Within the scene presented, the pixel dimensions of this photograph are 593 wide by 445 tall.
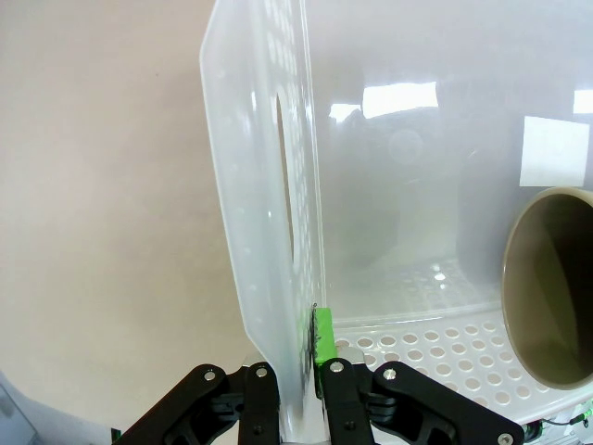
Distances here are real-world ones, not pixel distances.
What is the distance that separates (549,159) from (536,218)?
0.140ft

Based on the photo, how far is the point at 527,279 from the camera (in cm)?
16.3

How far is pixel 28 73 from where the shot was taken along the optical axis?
15.1 centimetres

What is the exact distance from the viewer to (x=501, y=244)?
0.18 metres

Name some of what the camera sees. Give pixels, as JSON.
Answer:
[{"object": "basket wall", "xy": [263, 184]}]

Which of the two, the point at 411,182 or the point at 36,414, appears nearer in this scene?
the point at 411,182

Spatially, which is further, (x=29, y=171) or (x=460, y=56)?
(x=29, y=171)

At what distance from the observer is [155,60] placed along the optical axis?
5.75 inches

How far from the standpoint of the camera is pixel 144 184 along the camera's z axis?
0.568 ft

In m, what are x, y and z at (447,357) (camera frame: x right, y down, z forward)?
(0.092, 0.079, 0.179)

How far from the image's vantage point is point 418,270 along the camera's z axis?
0.19 meters

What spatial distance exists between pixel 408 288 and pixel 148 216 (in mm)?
160

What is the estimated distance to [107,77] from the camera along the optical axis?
0.15m

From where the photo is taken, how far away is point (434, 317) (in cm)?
20.0

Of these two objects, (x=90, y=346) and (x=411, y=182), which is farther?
(x=90, y=346)

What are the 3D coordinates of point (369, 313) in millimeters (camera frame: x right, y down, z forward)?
(46, 54, 203)

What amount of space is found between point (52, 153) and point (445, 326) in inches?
10.83

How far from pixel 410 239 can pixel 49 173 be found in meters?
0.23
